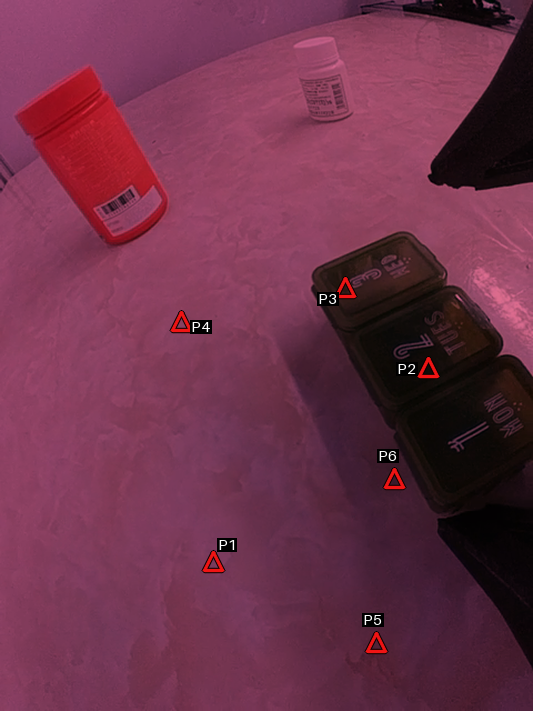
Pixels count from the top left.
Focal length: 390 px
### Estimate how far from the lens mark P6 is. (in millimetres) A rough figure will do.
110

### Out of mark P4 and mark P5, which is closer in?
mark P5

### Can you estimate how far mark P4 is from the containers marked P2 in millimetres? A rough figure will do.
112

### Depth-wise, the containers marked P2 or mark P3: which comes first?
containers marked P2

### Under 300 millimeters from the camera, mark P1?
yes

